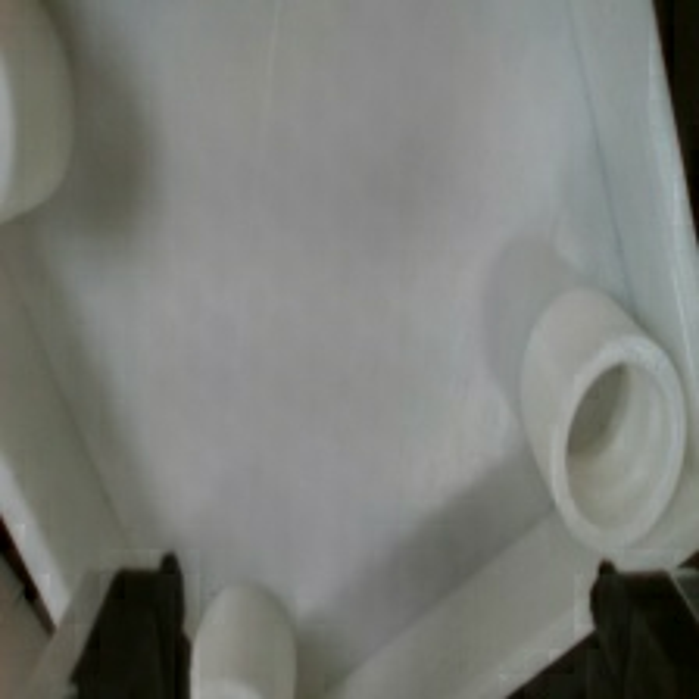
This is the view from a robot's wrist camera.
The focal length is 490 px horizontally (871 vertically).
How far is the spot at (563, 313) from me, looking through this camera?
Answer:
14.0 centimeters
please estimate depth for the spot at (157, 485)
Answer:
15.3 centimeters
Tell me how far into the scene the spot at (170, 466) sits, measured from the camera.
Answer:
15.2 centimeters
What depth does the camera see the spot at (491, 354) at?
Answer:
14.7 centimeters
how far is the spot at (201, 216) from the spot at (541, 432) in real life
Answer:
10.0 centimeters
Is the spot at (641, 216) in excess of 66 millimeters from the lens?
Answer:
yes
